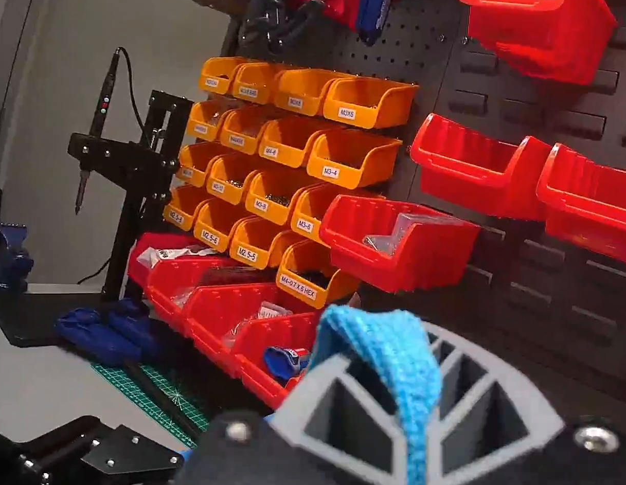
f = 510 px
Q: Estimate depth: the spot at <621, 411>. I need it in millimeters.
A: 443 millimeters
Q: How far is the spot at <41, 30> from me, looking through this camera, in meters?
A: 2.024 meters
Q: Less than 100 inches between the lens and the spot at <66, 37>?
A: yep
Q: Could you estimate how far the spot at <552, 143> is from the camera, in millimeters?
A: 506 millimeters
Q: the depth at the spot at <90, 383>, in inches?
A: 25.8 inches
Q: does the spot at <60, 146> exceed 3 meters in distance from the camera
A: nope
